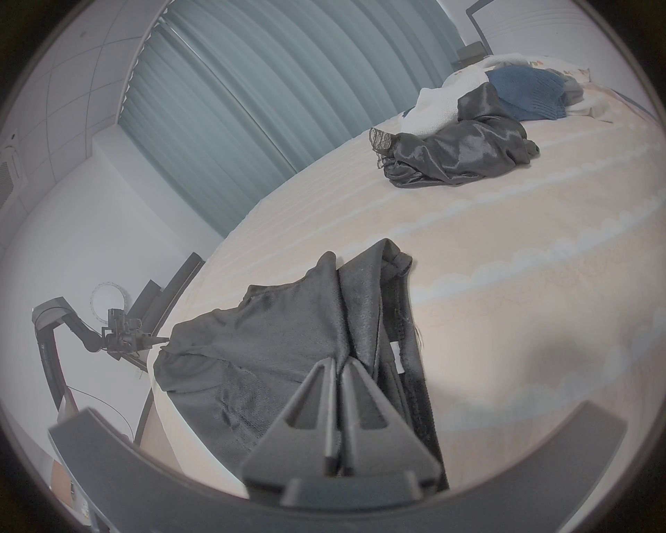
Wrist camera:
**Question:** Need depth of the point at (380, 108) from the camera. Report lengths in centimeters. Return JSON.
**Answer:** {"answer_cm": 102.4}

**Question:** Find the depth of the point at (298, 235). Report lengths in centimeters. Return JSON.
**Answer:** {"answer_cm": 32.3}

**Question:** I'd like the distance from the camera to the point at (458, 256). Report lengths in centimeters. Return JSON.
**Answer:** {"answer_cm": 11.5}

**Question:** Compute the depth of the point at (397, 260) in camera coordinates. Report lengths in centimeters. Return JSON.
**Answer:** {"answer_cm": 13.0}

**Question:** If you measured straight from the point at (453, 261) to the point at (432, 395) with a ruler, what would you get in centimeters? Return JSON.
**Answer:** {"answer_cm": 8.9}

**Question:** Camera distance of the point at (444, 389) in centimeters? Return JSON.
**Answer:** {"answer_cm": 7.1}

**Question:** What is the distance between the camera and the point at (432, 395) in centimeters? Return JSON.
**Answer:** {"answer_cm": 7.3}

